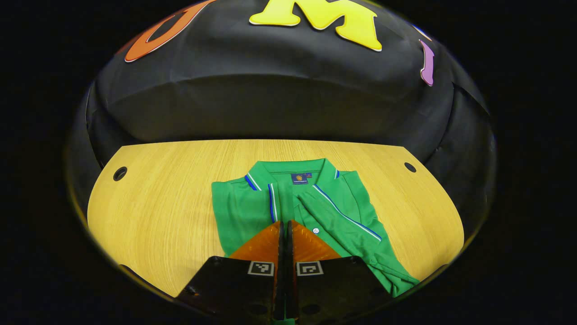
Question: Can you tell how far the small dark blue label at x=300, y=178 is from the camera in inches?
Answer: 9.7

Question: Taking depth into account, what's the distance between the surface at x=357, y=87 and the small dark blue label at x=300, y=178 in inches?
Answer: 11.1

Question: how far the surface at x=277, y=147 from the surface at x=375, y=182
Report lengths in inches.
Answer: 9.0

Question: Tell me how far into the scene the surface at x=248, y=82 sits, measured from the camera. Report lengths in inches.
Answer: 9.5

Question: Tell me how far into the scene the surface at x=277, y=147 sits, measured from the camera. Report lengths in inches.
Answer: 12.4

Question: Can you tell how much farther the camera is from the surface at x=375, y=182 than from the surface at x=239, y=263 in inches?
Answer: 7.9

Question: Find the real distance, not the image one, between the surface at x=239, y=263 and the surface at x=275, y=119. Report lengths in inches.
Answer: 12.3

